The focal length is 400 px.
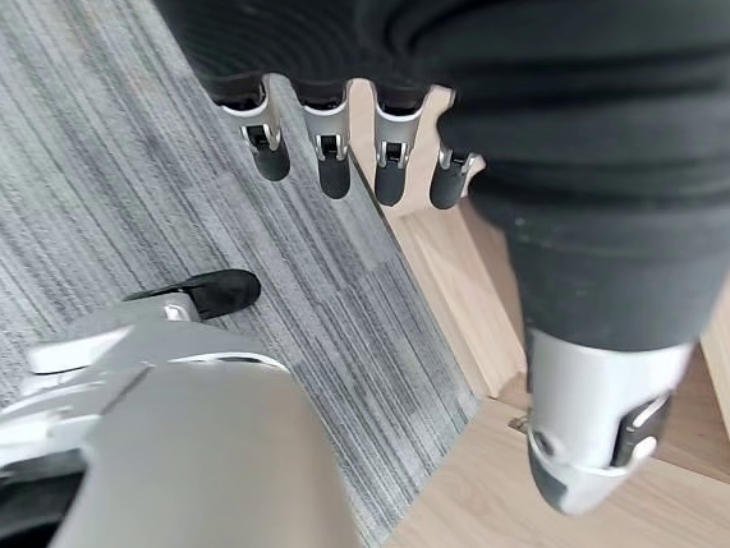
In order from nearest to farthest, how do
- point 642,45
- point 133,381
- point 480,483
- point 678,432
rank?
point 642,45 < point 133,381 < point 678,432 < point 480,483

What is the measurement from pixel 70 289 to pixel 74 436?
1.686 feet

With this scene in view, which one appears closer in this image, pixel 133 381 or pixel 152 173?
pixel 133 381

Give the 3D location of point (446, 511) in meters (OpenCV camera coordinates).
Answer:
(0.127, 0.372, 0.614)

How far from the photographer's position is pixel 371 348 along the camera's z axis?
700 mm

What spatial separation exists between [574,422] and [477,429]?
695 millimetres

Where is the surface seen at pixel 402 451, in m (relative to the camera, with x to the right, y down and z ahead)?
(0.068, 0.327, 0.725)

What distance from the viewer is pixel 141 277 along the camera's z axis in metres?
0.548

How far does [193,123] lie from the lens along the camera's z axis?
577 mm

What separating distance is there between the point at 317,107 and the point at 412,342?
633 mm

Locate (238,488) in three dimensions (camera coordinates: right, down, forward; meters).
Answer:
(-0.029, 0.049, 0.089)

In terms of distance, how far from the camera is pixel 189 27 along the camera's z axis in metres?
0.076

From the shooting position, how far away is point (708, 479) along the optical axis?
0.446 meters

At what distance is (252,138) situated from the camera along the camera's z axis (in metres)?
0.150

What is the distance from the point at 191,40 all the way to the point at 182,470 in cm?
9.1

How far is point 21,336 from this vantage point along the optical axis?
1.611 feet

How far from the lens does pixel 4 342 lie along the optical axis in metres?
0.484

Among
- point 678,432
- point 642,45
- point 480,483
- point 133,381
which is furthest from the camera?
point 480,483

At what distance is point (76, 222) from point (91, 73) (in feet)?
0.634

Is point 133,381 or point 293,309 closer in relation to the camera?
point 133,381

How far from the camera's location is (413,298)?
0.738 metres

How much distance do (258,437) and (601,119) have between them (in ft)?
0.340

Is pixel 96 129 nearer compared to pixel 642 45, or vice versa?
pixel 642 45
